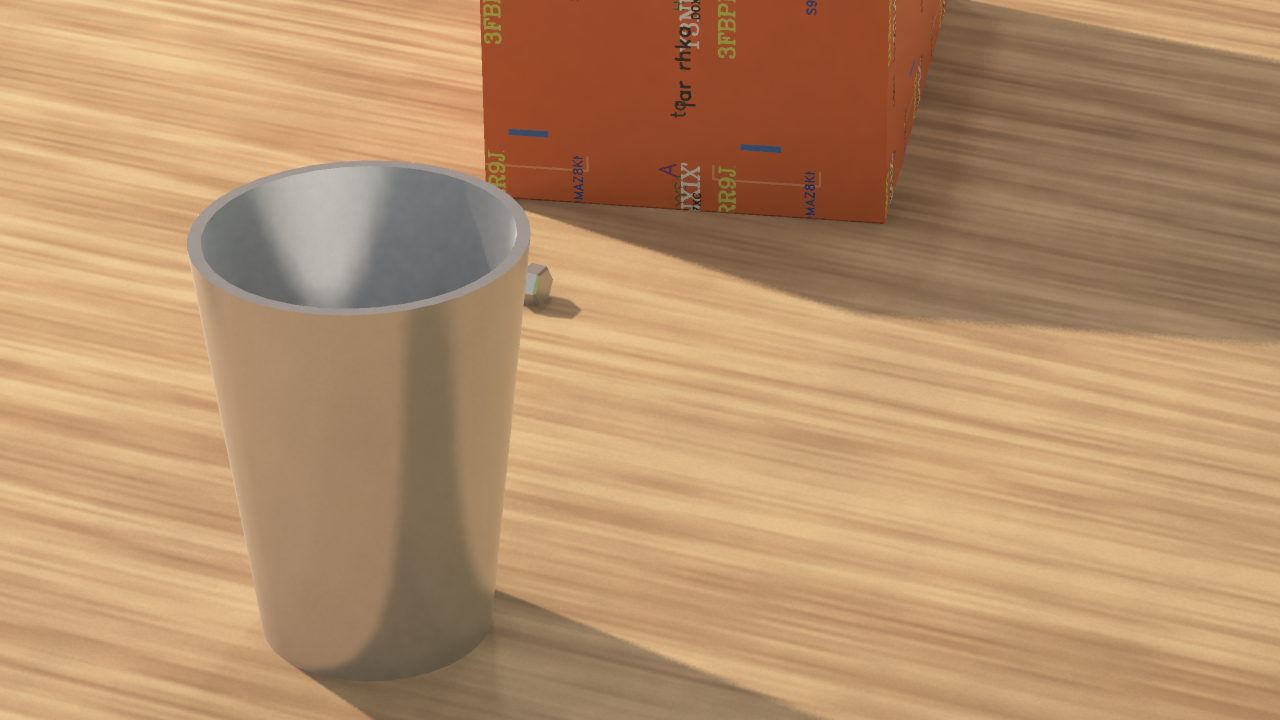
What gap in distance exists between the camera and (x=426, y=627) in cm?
94.1

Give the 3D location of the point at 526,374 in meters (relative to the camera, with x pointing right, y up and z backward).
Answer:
(-0.029, -0.004, -1.070)

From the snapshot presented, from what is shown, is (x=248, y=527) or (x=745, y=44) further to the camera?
(x=745, y=44)

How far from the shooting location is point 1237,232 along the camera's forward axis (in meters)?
1.135

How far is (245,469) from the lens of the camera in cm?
92.8

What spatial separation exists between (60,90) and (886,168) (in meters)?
0.251

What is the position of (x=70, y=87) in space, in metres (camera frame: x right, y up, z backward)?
(-0.164, 0.079, -1.226)

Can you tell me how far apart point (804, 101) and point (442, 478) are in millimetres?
244

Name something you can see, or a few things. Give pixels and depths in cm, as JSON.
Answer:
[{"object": "cup", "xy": [366, 403], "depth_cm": 90.2}]

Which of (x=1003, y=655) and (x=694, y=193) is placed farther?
(x=694, y=193)

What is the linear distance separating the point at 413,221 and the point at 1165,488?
0.197m

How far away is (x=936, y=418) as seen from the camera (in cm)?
104.8

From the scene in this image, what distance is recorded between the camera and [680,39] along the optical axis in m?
1.126

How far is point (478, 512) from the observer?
93.5cm

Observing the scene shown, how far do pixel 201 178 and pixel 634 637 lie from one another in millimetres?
268

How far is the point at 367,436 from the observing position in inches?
35.71

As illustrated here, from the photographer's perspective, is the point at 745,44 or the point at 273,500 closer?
the point at 273,500

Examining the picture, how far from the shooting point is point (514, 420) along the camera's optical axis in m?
1.049
